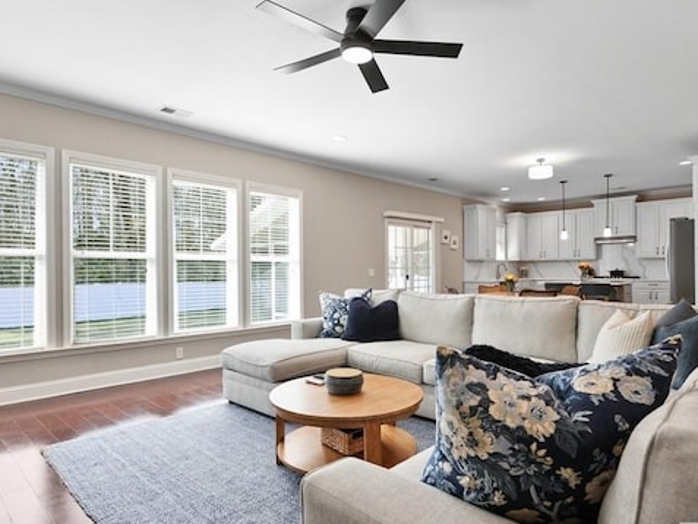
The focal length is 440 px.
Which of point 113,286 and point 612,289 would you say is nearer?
point 113,286

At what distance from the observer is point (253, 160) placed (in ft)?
18.0

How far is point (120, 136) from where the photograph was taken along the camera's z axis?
4420 millimetres

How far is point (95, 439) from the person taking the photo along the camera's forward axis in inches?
114

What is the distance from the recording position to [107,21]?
2774 millimetres

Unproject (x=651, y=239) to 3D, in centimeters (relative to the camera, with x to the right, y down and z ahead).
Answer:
(559, -41, 802)

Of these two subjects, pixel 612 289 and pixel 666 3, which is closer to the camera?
pixel 666 3

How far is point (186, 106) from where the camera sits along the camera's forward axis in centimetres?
419

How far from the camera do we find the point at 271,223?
5.67 metres

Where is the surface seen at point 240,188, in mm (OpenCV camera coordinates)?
(-1280, -871, 5318)

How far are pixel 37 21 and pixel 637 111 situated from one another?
490cm

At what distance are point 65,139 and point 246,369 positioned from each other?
2695 millimetres

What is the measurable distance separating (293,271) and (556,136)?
3.58 m

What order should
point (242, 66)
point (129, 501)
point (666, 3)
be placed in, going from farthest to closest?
point (242, 66) > point (666, 3) > point (129, 501)

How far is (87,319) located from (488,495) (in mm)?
4276

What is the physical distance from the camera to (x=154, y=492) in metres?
2.19

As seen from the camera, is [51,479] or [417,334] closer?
[51,479]

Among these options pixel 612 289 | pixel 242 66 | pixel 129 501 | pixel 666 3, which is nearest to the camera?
pixel 129 501

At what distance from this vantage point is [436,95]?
3.92 m

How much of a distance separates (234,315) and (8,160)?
2578 mm

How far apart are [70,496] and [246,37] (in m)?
2.82

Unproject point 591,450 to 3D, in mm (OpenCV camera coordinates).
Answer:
(458, 355, 812)

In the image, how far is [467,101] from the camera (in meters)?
4.03
